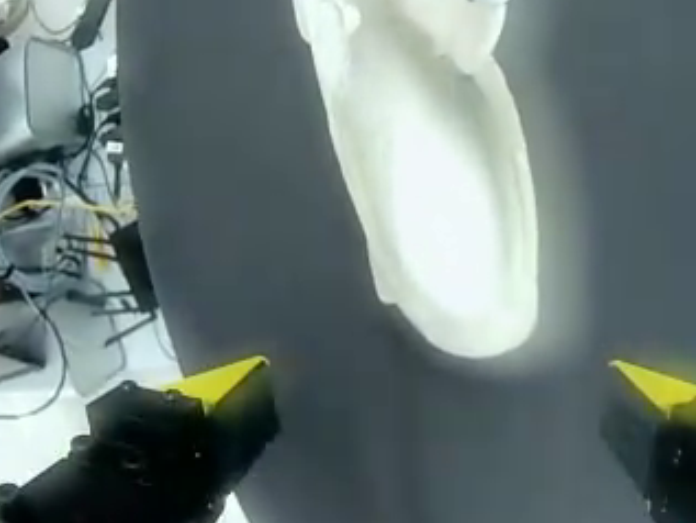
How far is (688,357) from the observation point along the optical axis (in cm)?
27.0

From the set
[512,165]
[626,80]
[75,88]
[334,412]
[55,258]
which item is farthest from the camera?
[55,258]

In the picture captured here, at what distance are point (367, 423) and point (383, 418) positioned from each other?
11mm

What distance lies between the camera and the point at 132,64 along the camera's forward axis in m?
0.279

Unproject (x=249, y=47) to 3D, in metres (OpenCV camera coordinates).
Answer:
(-0.067, -0.131, 0.267)

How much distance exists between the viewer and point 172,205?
0.292 metres

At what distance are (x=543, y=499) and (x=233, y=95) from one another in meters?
0.363

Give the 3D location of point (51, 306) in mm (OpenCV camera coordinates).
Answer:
(-638, 116, 842)

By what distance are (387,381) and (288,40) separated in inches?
8.82

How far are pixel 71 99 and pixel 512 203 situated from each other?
3.510 feet

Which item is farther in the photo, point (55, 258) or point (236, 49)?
point (55, 258)

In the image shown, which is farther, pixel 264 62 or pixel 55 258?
pixel 55 258

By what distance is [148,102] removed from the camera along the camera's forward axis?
282 mm

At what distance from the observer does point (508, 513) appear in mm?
309

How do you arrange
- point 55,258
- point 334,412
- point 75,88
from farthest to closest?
point 55,258 → point 75,88 → point 334,412

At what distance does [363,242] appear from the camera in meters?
0.280

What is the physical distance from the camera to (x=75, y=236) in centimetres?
97.0

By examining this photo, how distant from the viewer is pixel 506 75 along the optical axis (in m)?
0.251

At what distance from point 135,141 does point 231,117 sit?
0.247 feet

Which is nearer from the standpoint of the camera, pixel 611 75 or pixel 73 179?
pixel 611 75

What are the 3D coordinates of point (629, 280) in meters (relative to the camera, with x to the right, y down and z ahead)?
(0.183, 0.017, 0.265)

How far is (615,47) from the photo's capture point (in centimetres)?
23.8
